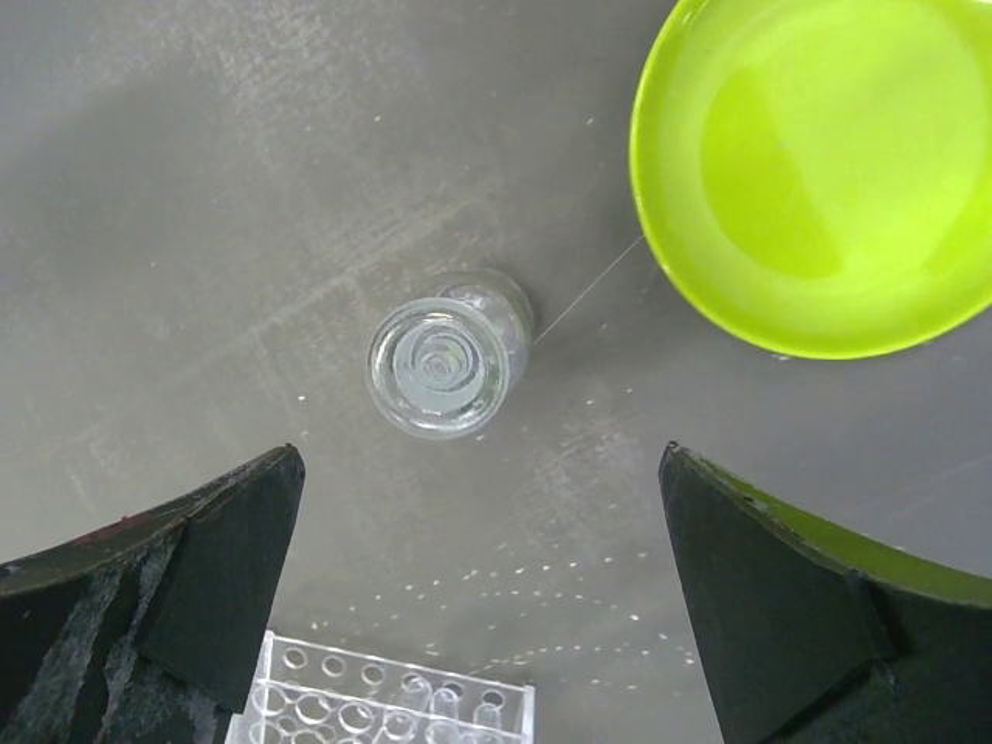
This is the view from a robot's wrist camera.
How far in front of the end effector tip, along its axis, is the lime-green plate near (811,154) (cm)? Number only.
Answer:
12.0
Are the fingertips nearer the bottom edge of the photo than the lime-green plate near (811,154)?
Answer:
yes
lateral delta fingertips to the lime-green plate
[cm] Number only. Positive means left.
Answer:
-11.8
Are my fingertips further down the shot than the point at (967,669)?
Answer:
no
